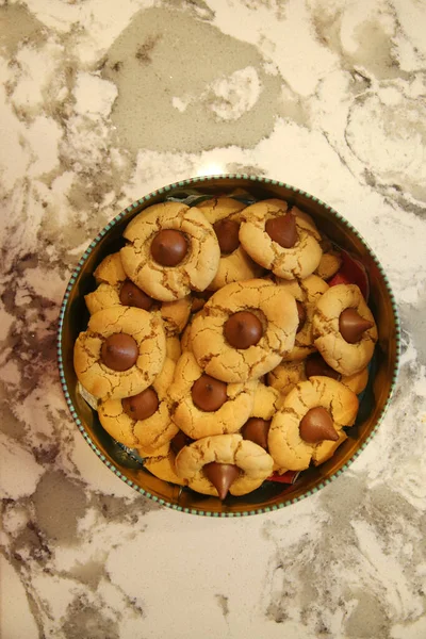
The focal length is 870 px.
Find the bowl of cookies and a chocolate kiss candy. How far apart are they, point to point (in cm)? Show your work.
Bowl of cookies: at (227, 344), depth ≈ 47.8 cm
Chocolate kiss candy: at (119, 351), depth ≈ 47.5 cm
Gap across the image ≈ 5.9 cm
Depth gap = 47.8 - 47.5 = 0.3 cm
Distance = √(gap across the image² + depth gap²) = √(5.9² + 0.3²) = 5.9 cm
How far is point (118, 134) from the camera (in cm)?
55.6
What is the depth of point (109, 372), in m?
0.483
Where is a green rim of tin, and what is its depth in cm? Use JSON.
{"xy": [86, 257], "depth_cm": 48.5}
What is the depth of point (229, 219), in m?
0.506
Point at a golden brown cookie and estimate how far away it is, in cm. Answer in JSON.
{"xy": [244, 330], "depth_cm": 46.9}
